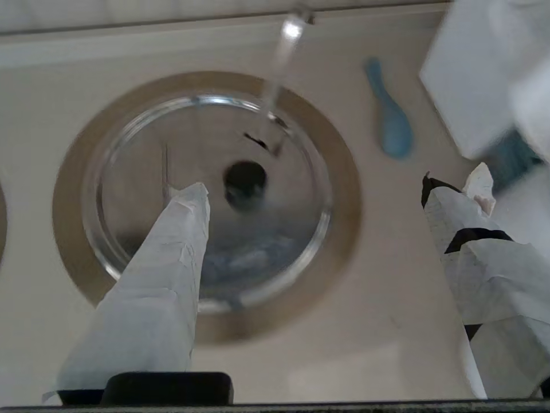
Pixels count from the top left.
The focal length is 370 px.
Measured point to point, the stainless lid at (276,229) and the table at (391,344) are 16 cm apart.
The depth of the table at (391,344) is 34 cm.
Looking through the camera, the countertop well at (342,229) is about 39 cm away.
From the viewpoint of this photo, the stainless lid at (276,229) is 38 cm away.
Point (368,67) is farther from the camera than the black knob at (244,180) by 8 cm.
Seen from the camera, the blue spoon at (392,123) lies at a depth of 43 cm.
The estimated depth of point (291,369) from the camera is 33 cm.
